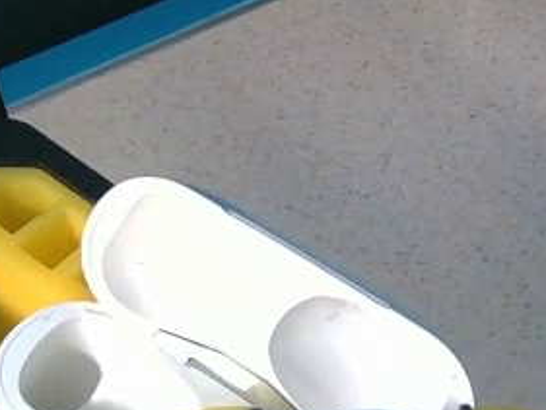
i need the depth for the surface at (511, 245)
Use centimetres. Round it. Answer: 49
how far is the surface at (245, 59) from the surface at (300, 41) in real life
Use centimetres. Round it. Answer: 5
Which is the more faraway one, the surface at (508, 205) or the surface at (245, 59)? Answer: surface at (245, 59)
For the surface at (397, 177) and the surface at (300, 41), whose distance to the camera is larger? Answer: surface at (300, 41)
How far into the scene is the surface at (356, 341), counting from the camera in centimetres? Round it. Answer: 10
